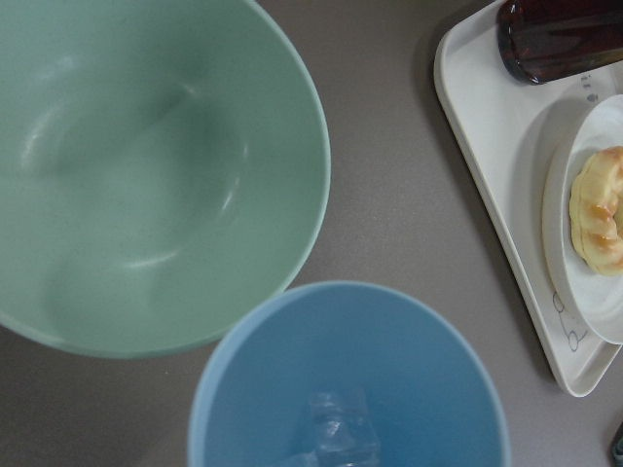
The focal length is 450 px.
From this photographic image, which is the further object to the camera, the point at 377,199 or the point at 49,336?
the point at 377,199

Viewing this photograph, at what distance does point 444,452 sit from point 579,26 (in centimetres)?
26.2

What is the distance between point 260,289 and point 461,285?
17.6cm

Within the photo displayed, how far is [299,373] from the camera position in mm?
151

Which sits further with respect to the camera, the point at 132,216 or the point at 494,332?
the point at 494,332

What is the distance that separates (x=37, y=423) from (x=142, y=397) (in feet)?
0.131

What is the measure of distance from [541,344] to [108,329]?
31.9 centimetres

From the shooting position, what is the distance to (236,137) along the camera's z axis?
0.673 ft

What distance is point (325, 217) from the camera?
0.810 ft

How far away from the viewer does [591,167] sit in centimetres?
34.8

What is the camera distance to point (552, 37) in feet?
0.942

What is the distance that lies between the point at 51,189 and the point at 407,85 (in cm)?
20.3

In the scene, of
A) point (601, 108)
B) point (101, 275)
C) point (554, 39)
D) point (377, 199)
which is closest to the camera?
point (101, 275)

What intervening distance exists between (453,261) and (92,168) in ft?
0.720

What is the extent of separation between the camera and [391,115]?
0.886ft

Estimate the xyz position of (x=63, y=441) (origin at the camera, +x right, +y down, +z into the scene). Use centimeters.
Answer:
(-10.0, 8.3, 18.2)

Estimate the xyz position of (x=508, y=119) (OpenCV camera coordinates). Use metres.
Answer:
(0.141, -0.084, 0.324)

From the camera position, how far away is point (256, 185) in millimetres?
204

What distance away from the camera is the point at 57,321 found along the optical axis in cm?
14.6

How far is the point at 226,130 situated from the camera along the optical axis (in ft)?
0.672

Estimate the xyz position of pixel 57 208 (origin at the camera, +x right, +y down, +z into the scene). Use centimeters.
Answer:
(-9.9, -1.1, 17.6)

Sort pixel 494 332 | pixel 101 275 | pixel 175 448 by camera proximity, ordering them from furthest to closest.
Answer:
pixel 494 332
pixel 175 448
pixel 101 275

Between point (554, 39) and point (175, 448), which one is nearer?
point (175, 448)
